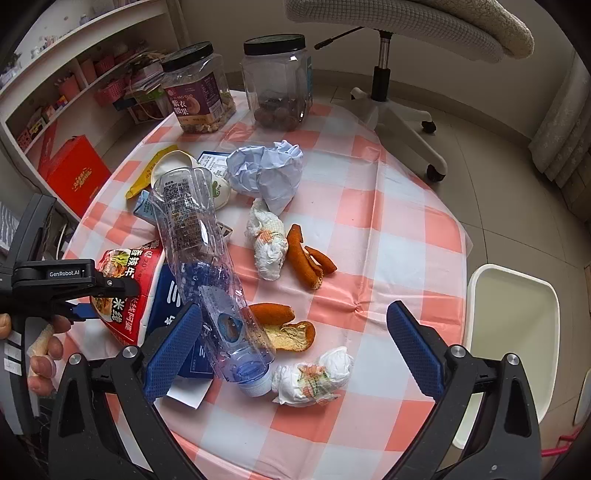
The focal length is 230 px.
### distance camera the stained tissue wad at pixel (314, 376)
a: 0.239 meters
b: 0.151 meters
b

### Looking at this photo, what's the depth of the bowl at pixel (144, 268)?
a: 0.108 meters
b: 0.059 meters
c: 0.198 meters
d: 0.363 meters
c

### Estimate the camera's range to the surface at (353, 199).
a: 0.087 meters
b: 0.266 meters
c: 0.465 meters
d: 0.152 meters
b

### Compare the surface at (327, 260) with the surface at (351, 206): which one is closer to the camera?
a: the surface at (351, 206)
b: the surface at (327, 260)
b

